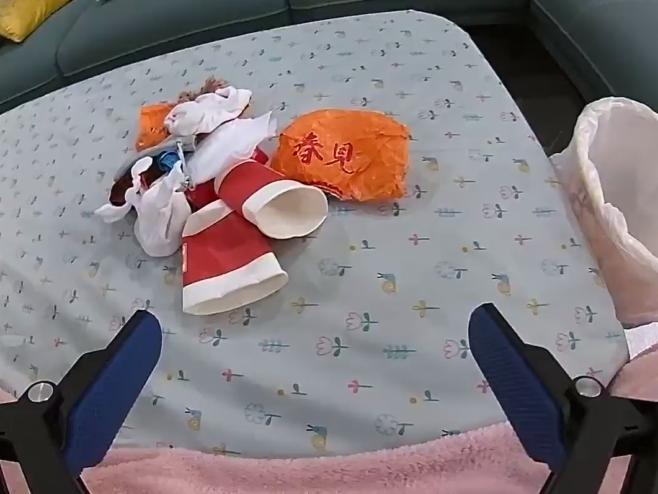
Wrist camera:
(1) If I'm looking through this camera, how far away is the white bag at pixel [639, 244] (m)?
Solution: Its depth is about 0.246m.
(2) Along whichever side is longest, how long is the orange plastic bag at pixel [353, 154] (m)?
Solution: Around 0.127m, longest side.
